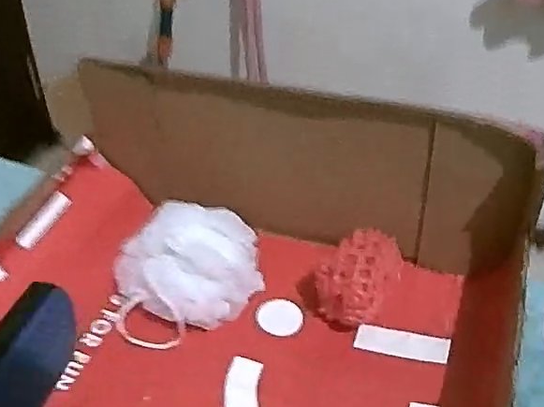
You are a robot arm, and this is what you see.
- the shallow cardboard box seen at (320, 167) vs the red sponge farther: the shallow cardboard box
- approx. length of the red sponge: 7.2 centimeters
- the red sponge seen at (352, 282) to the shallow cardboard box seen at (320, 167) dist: 9.1 centimeters
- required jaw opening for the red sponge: 4.3 centimeters
